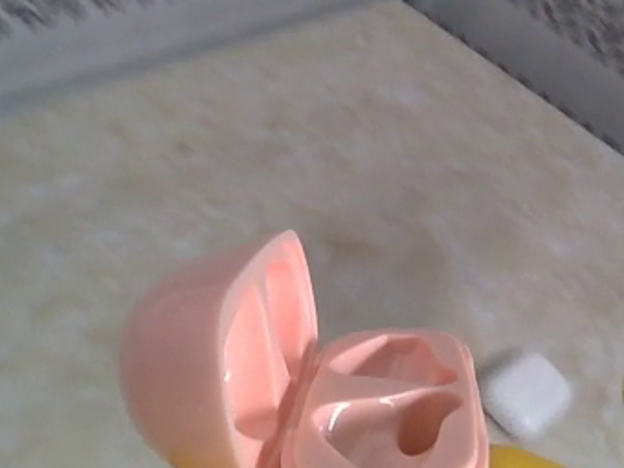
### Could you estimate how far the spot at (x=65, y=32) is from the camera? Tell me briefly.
It's about 54.9 centimetres away.

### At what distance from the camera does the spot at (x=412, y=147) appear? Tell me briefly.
I'd say 60.6 centimetres.

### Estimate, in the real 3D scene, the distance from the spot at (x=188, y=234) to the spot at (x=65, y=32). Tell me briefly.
Straight line: 19.4 centimetres.

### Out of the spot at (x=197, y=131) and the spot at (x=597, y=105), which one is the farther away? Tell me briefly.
It's the spot at (x=597, y=105).

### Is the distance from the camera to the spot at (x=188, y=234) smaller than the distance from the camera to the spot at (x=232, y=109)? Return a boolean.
true

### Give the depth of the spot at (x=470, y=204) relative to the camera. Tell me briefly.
It's about 57.3 centimetres away.

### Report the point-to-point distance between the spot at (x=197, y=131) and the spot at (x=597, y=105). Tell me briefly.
Approximately 44.8 centimetres.

